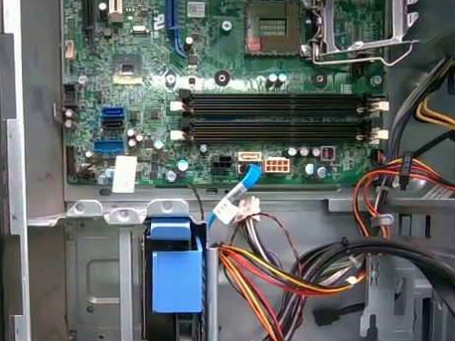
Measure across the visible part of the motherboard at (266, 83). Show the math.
True span: about 24.2 cm
Edges: (64, 83), (383, 83)
Apparent span = 383 - 64 = 319 px
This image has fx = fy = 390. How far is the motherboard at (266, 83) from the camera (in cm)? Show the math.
Distance from the camera = focal length * true span / apparent span = 390 * 24.2 / 319 = 29.6 cm
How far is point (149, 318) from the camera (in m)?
0.170
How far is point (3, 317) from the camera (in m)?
0.150
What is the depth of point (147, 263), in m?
0.167
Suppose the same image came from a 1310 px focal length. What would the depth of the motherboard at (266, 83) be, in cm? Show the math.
Distance from the camera = focal length * true span / apparent span = 1310 * 24.2 / 319 = 99.4 cm
